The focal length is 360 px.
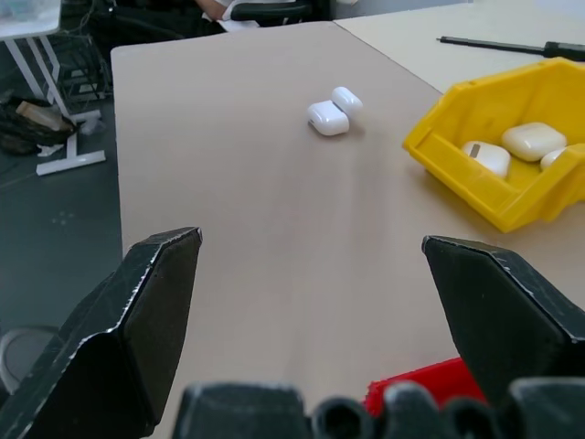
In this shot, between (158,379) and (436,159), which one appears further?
(436,159)

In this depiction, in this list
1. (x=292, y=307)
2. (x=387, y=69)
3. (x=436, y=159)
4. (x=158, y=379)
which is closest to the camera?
(x=158, y=379)

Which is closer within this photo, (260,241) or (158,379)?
(158,379)

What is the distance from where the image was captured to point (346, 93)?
0.366m

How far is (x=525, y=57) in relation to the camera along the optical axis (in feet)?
1.662

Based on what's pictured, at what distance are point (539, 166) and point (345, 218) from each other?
19.3 cm

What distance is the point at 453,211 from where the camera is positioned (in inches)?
11.11

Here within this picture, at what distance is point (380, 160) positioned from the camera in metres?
0.334

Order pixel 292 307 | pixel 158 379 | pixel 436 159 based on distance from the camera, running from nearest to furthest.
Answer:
pixel 158 379 < pixel 292 307 < pixel 436 159

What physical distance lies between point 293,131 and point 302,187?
0.091 metres

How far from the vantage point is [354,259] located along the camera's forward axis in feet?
0.824

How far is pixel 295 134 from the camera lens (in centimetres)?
36.9

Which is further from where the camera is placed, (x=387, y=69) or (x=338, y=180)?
(x=387, y=69)

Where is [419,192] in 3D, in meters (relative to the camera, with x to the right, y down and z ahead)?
(0.109, -0.023, 0.300)

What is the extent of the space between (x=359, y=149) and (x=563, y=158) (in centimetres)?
16.3

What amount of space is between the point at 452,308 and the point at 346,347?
0.127 meters

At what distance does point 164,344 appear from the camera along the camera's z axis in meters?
0.070

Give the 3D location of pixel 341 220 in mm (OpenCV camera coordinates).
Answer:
(41, 0, 278)

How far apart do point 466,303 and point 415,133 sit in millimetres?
247

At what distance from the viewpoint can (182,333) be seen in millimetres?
83

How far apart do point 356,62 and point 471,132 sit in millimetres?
237

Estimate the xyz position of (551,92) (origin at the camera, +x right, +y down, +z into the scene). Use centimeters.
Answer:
(24.6, -11.9, 33.5)

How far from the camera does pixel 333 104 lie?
0.372 metres
